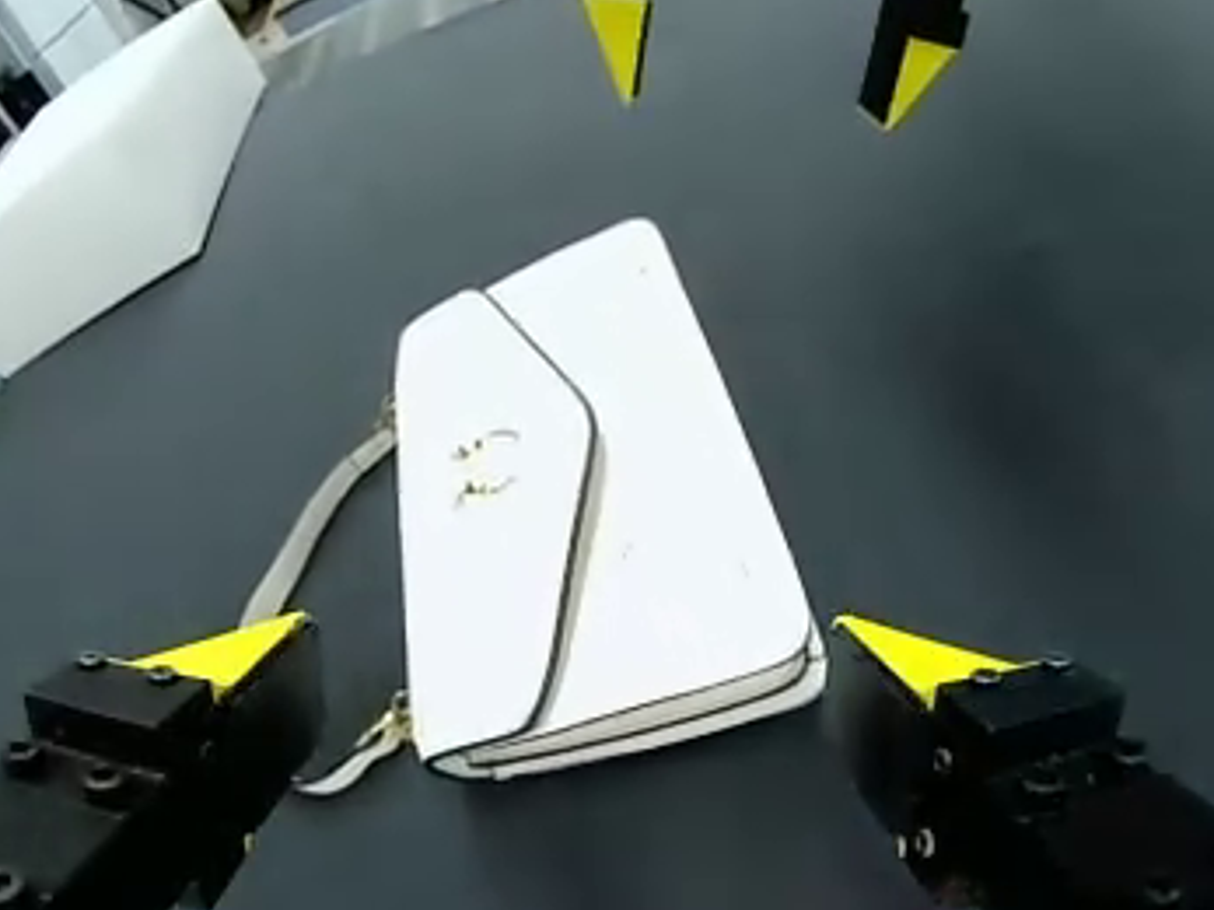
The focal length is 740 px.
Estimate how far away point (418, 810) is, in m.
0.249
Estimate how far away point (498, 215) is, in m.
0.467
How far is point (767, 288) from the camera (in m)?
0.354
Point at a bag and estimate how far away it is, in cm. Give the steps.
Pixel: (593, 505)
Endpoints: (404, 580), (751, 449)
Size in the image = √((751 − 404)² + (580 − 449)²) = 371 px
True size ≈ 13.1 cm
Depth = focal length × true size / size in the image = 740 × 13.1 / 371 = 26.1 cm
